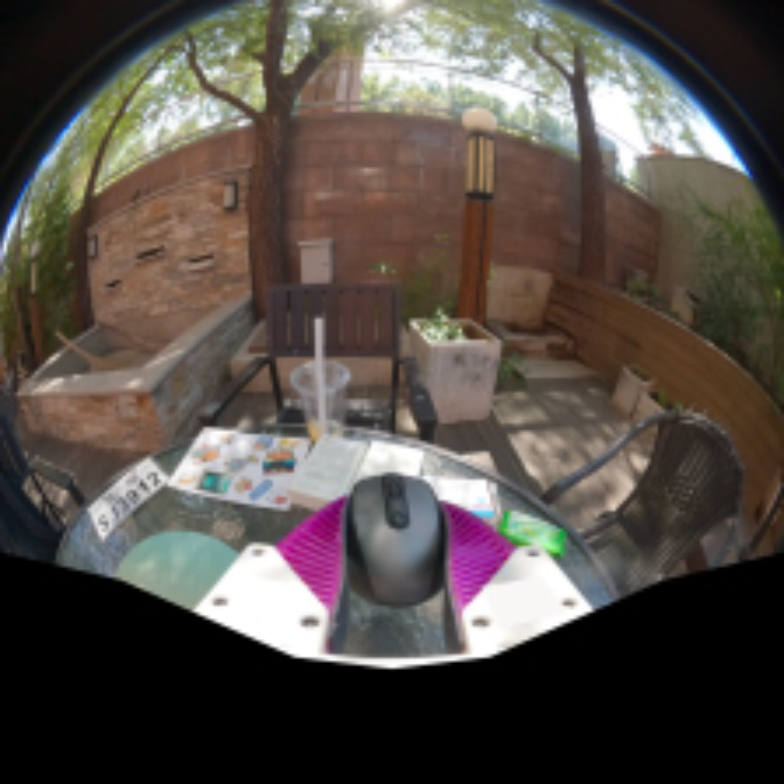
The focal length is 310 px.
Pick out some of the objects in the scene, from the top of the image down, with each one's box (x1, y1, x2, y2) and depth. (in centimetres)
wooden lamp post: [458, 108, 497, 322]; 180.0 cm
dark wooden armchair: [200, 284, 438, 441]; 105.7 cm
white square planter: [410, 318, 500, 424]; 166.7 cm
clear plastic cup: [290, 360, 350, 441]; 46.4 cm
white square planter: [612, 368, 654, 416]; 184.8 cm
sticker sheet: [168, 427, 312, 511]; 41.2 cm
green packet: [497, 511, 567, 556]; 32.4 cm
green round placemat: [116, 532, 238, 609]; 24.4 cm

